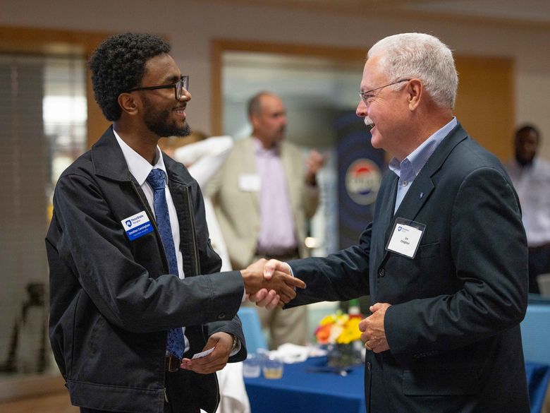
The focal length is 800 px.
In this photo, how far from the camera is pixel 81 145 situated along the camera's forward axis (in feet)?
19.5

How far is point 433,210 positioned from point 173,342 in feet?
2.38

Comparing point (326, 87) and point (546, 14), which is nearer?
point (546, 14)

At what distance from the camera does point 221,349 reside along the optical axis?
206cm

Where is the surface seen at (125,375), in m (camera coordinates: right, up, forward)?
(-0.35, -0.39, 1.84)

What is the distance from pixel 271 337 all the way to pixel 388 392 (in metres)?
3.61

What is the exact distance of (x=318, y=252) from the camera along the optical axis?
29.8 ft

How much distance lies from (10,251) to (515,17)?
202 inches

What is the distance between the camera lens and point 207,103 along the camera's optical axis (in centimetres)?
634

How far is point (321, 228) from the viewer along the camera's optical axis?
349 inches

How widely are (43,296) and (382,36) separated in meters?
3.74

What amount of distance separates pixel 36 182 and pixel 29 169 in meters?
0.11

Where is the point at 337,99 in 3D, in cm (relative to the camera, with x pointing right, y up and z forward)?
(75, 128, 952)

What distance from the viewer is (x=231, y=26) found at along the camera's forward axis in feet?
21.3

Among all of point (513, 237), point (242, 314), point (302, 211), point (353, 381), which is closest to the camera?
point (513, 237)

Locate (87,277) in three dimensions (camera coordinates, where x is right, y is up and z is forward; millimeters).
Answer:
(-435, -163, 1843)

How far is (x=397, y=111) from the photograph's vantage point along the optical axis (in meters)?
2.04

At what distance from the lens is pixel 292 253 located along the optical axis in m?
5.50

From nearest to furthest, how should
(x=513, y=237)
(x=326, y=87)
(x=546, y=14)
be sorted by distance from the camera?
1. (x=513, y=237)
2. (x=546, y=14)
3. (x=326, y=87)

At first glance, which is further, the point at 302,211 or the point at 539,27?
the point at 539,27

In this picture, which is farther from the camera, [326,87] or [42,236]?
[326,87]

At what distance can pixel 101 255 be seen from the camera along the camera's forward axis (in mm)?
1828

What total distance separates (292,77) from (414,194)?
7.47 metres
